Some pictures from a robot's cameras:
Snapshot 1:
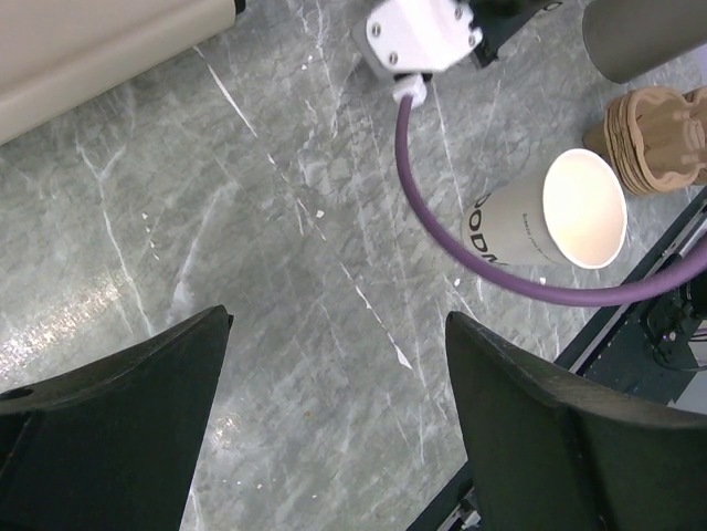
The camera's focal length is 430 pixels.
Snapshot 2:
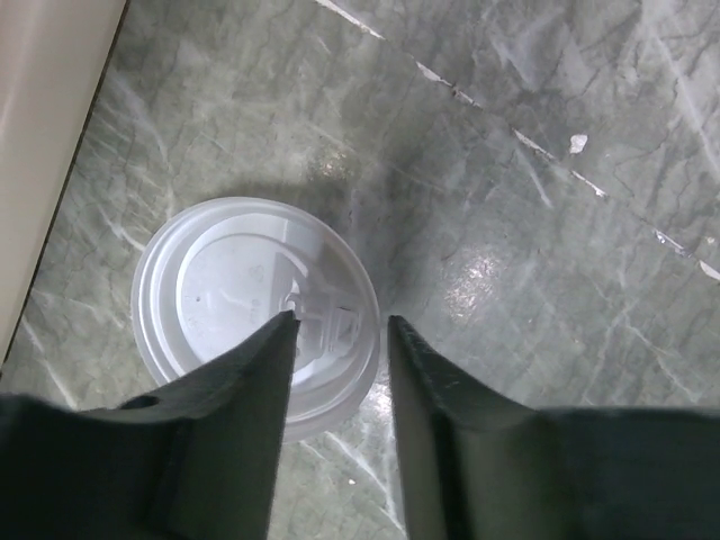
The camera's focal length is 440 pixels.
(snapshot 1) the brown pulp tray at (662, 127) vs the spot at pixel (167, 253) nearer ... spot at pixel (167, 253)
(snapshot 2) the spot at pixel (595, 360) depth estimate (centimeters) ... 17.3
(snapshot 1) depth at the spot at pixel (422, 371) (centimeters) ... 37.5
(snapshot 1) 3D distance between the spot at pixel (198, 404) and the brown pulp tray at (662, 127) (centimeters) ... 53.9
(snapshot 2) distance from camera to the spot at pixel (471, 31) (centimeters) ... 14.3
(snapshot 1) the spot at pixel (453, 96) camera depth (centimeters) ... 41.2
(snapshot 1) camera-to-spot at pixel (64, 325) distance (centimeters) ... 27.3
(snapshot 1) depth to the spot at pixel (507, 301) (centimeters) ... 41.8
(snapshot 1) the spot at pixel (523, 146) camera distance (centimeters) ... 44.3
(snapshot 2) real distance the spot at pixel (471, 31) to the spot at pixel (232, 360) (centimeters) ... 12.6
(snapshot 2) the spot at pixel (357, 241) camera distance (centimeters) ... 16.4
